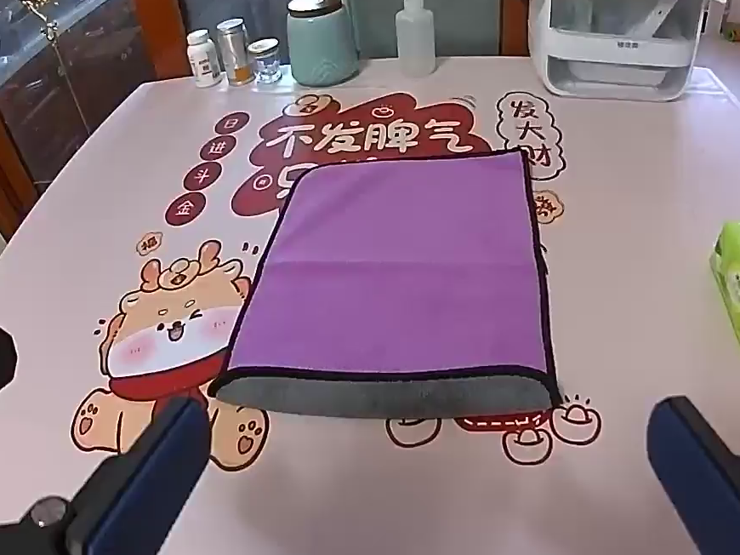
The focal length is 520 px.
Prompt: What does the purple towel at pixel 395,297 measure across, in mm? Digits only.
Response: 297

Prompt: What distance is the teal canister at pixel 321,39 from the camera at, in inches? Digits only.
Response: 30.1

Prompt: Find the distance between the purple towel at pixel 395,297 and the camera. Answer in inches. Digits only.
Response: 19.5

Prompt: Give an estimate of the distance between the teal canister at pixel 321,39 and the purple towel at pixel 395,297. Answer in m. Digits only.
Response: 0.483

